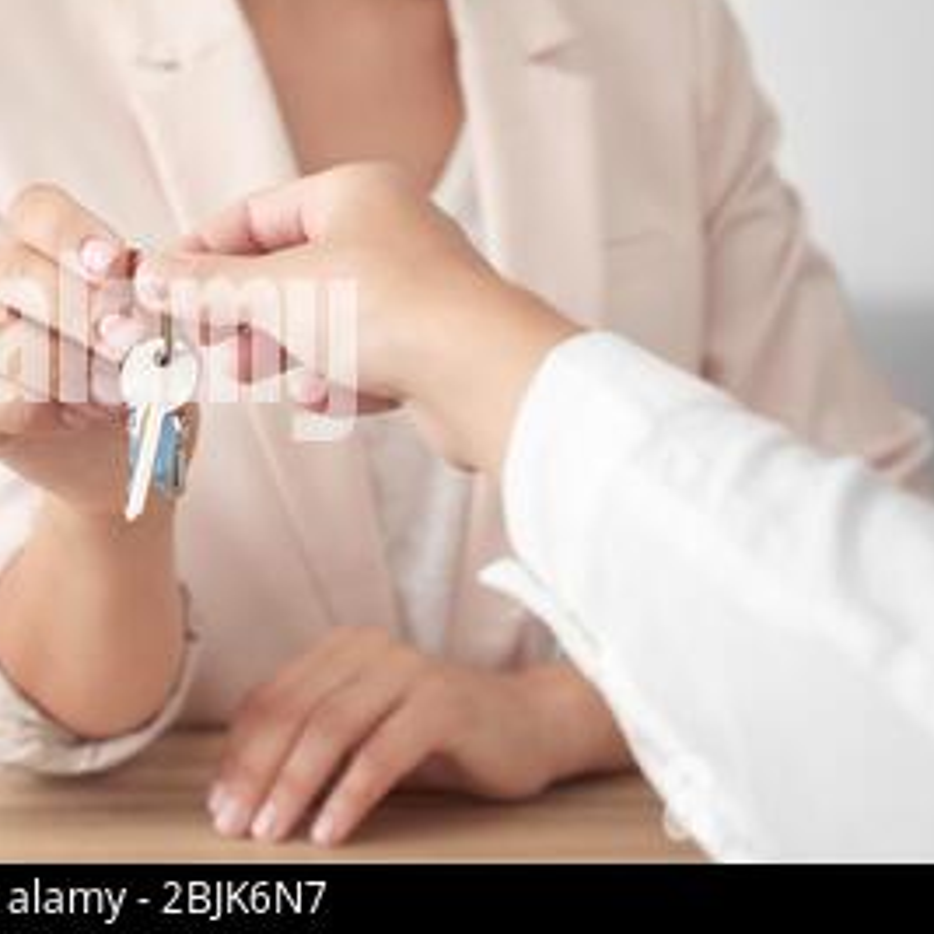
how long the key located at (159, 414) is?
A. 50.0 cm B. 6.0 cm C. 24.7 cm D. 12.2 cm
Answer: B
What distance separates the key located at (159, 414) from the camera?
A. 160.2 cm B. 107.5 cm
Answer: B
